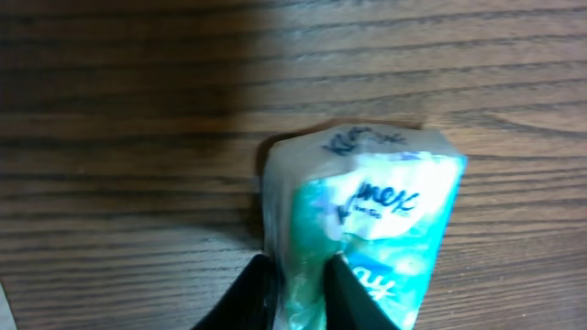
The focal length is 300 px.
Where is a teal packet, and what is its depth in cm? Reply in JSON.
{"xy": [361, 179], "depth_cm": 7.3}
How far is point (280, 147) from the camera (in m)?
0.09
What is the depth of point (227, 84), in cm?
7.6
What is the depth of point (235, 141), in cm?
8.3
